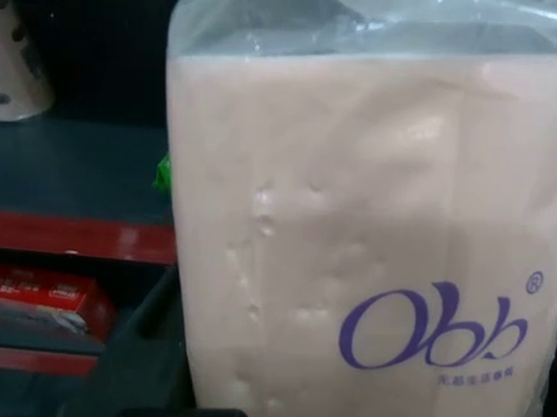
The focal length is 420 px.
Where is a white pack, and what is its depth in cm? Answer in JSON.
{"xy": [388, 125], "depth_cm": 6.0}
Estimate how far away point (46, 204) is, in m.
0.42
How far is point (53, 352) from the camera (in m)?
0.75
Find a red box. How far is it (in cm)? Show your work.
Pixel: (44, 299)
Endpoints: (21, 322), (31, 269)
Apparent span = √((31 - 21)² + (322 - 269)²) = 54 px
Actual span ≈ 9.6 cm
Depth = focal length × actual span / apparent span = 420 × 9.6 / 54 = 74.7 cm
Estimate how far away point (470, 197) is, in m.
0.06
